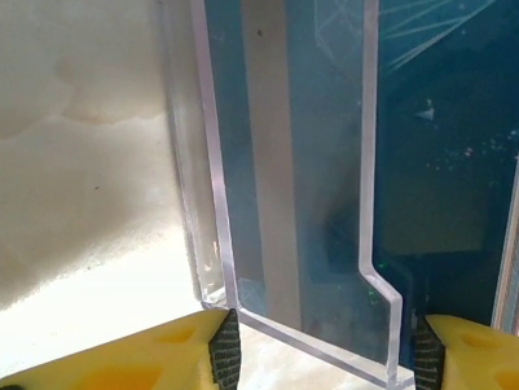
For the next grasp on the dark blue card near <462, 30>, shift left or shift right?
right
